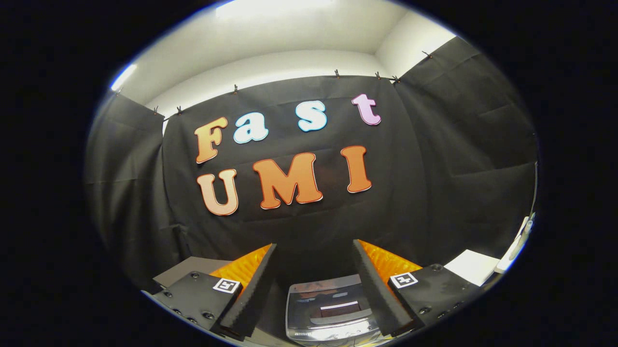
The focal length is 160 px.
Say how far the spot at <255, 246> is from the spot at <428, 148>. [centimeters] 152.0 cm or so.
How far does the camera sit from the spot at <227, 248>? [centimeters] 85.5 cm.
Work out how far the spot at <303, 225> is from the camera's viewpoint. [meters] Approximately 0.917 m.
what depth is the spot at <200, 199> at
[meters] It's 0.840 m away.
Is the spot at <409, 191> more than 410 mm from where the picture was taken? Yes.
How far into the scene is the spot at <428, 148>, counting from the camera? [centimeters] Its depth is about 96.1 cm.
